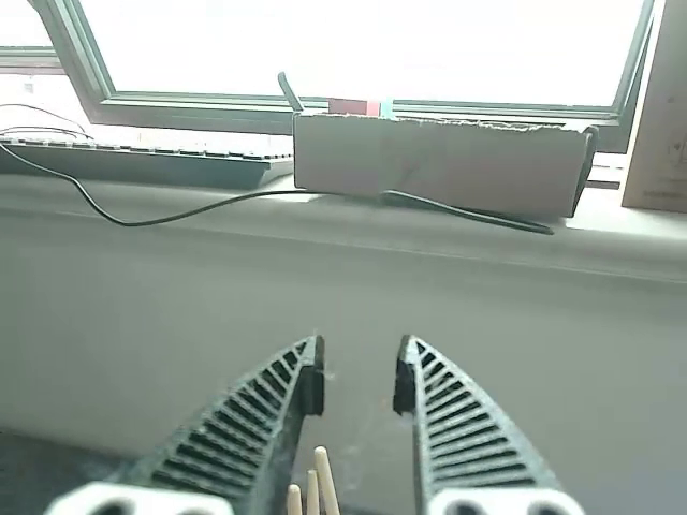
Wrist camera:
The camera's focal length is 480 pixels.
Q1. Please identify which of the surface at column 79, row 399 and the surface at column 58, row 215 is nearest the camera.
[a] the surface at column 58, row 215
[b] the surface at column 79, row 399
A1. [a]

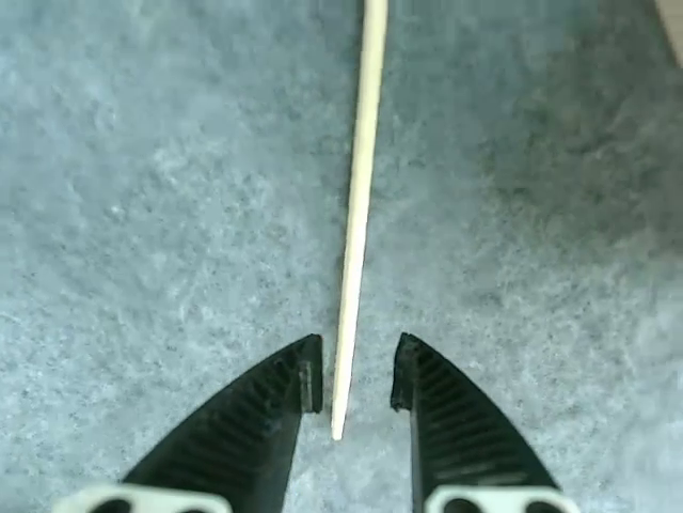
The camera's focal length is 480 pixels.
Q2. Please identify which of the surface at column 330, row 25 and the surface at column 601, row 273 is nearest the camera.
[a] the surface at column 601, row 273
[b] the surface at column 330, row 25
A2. [b]

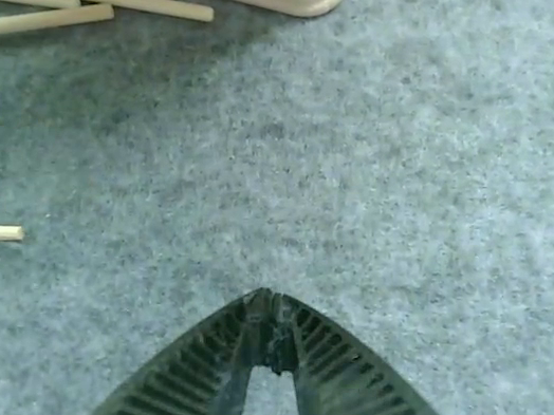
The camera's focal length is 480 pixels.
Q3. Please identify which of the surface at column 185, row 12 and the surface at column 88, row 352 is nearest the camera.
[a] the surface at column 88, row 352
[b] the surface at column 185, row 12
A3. [a]

